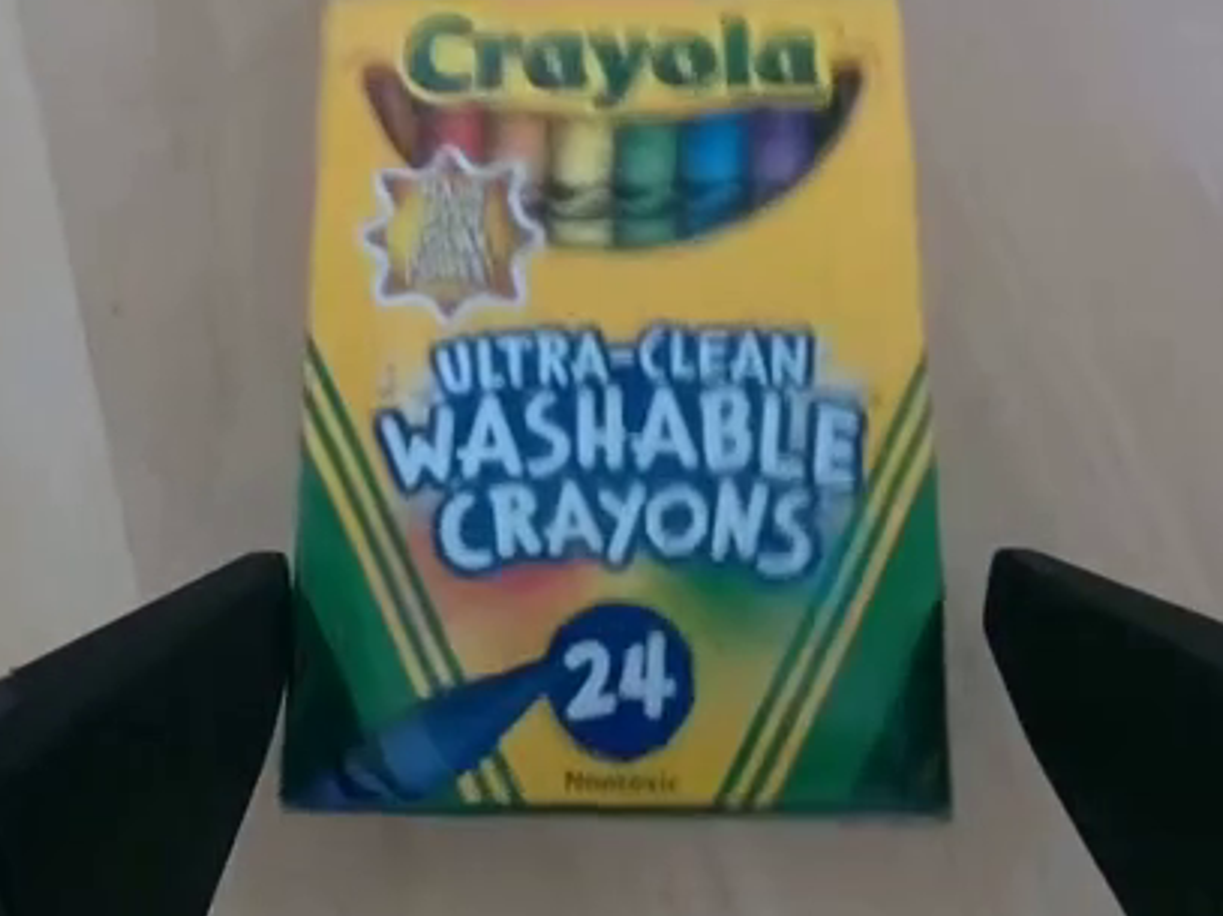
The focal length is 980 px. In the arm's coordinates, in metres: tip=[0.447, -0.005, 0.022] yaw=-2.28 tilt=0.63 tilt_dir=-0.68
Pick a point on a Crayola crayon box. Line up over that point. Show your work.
Crayola crayon box: at (611, 394)
Where the gripper would land: (647, 598)
Error right in the image ≈ -0.004 m
Error up in the image ≈ 0.022 m
Image right, in the arm's axes = (cos(yaw), sin(yaw)) = (cos(-2.28), sin(-2.28)) = (-0.651, -0.759)
Image up, in the arm's axes = (-sin(yaw), cos(yaw)) = (0.759, -0.651)
Move = error right × image right + error up × image up = -0.004 × (-0.651, -0.759) + 0.022 × (0.759, -0.651) = (0.019, -0.011) m
Goal = tip + move = (0.447, -0.005) + (0.019, -0.011) = (0.466, -0.016) m
Length of the move = √(0.019² + (-0.011)²) = 0.022 m
Already lined up (within 0.02 m)? 0.022 ≥ 0.02, so no
